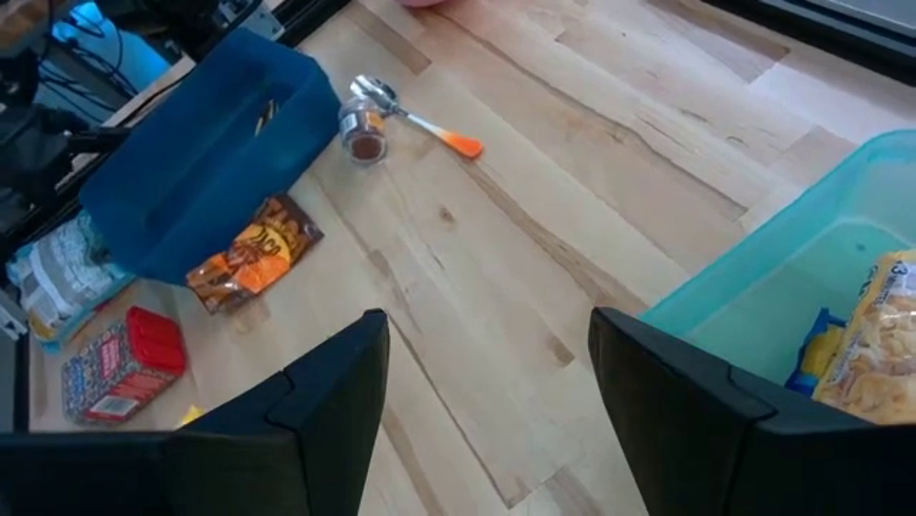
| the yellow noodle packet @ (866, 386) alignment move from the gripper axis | 15 centimetres right, then 5 centimetres down. |
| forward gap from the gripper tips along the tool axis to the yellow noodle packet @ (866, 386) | 5 centimetres. |
